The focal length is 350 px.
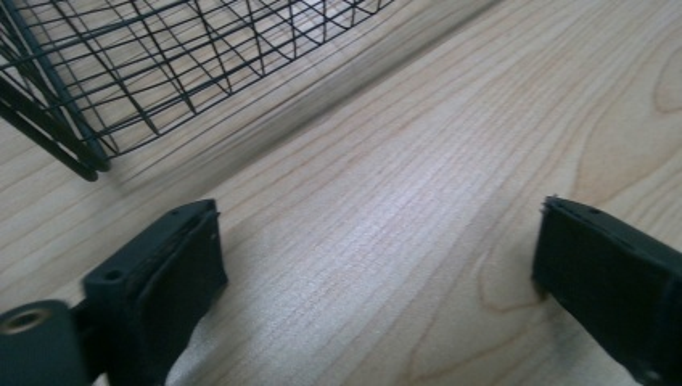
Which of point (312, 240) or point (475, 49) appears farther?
point (475, 49)

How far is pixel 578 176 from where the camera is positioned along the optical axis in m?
0.117

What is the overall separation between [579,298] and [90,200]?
0.458 feet

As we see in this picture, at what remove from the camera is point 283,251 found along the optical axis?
105 millimetres

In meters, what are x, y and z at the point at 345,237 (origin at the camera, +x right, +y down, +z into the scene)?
(0.001, 0.013, 0.107)

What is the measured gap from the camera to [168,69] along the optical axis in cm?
13.8

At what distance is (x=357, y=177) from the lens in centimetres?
11.6

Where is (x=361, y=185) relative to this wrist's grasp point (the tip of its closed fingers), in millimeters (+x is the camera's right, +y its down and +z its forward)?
(-3, -10, 2)

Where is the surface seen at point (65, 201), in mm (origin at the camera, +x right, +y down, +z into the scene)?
(-89, 3, 111)

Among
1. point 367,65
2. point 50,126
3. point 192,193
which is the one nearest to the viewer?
point 50,126

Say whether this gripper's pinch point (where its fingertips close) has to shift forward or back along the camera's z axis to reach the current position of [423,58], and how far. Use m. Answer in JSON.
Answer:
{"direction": "forward", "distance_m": 0.027}

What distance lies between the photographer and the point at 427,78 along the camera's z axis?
13.6 cm

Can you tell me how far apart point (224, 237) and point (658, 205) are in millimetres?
139

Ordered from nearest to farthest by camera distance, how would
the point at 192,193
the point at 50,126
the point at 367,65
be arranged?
the point at 50,126, the point at 192,193, the point at 367,65

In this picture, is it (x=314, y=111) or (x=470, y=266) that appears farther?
(x=314, y=111)

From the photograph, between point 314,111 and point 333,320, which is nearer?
point 333,320

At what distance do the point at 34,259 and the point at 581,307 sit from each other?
0.147m

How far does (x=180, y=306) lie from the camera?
0.225ft

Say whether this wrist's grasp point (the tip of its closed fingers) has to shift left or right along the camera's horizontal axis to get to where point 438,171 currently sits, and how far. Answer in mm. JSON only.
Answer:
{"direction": "right", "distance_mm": 23}

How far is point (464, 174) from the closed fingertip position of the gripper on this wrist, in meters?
0.035

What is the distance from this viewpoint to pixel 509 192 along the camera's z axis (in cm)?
11.5

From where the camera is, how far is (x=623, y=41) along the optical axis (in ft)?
0.478

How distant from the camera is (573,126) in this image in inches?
4.98

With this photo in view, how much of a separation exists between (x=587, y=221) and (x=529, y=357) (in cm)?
4.3

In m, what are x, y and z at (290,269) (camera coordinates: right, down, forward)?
(-0.015, 0.022, 0.103)

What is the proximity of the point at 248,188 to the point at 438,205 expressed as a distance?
0.203ft
